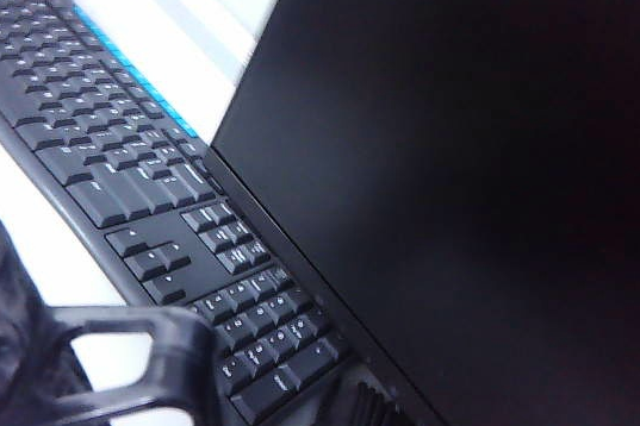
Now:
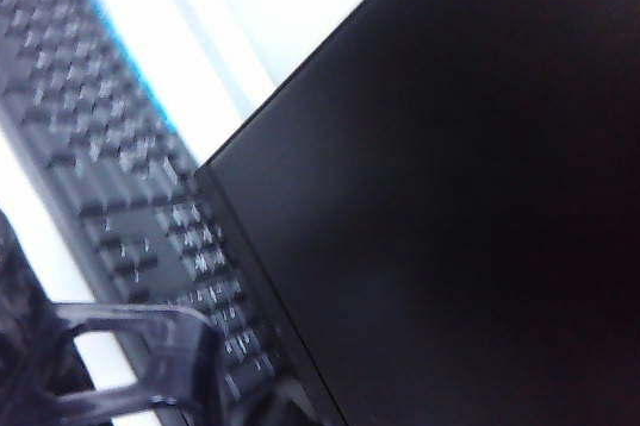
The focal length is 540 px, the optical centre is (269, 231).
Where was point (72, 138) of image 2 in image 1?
[87, 156]
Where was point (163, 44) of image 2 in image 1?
[169, 54]
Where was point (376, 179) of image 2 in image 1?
[379, 97]
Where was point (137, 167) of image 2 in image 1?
[158, 172]
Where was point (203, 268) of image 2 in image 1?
[241, 259]
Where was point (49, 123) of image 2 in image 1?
[63, 145]
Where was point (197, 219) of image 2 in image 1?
[229, 213]
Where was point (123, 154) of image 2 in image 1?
[142, 162]
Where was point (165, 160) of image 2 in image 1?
[187, 161]
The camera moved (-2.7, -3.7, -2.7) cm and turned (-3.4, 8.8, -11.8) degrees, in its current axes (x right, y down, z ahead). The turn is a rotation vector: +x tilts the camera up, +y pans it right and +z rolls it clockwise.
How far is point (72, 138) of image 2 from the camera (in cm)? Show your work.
Match in image 1: (87, 156)
Lens distortion: small
Corrected for the turn = (87, 156) rotated by (3.4, -8.8, 11.8) degrees = (11, 70)
Disparity in y = 70 - 138 = -68 px
Pixels from centre = 70 - 231 = -161 px
Depth = (focal length · move down - pixels from centre · move ahead) / disparity = (540 · (-3.7) - (-161) · (-2.7)) / (-68) = (-1998 - 434.7) / (-68) = -2432.7 / (-68) = 35.8 cm
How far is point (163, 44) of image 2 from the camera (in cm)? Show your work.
Match in image 1: (169, 54)
Lens distortion: small
Corrected for the turn = (169, 54) rotated by (3.4, -8.8, 11.8) degrees = (122, -16)
Disparity in y = -16 - 44 = -60 px
Pixels from centre = -16 - 231 = -247 px
Depth = (focal length · move down - pixels from centre · move ahead) / disparity = (540 · (-3.7) - (-247) · (-2.7)) / (-60) = (-1998 - 666.9) / (-60) = -2664.9 / (-60) = 44.4 cm
